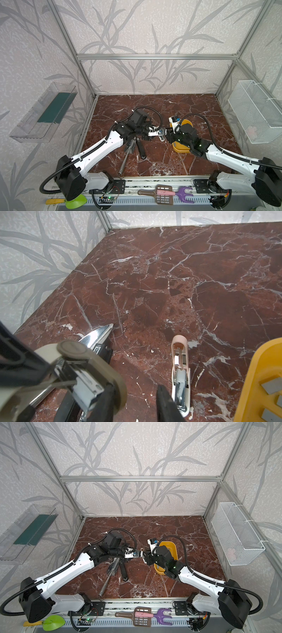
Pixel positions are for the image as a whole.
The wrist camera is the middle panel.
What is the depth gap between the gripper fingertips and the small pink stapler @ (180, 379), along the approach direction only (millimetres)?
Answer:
The small pink stapler @ (180, 379): 95 mm.
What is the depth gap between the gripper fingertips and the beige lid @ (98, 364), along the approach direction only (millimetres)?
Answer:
The beige lid @ (98, 364): 15 mm.
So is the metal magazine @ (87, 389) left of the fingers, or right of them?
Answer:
That's left.
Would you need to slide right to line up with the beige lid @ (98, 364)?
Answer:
No.
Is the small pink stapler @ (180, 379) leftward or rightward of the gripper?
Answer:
From what I can see, right.
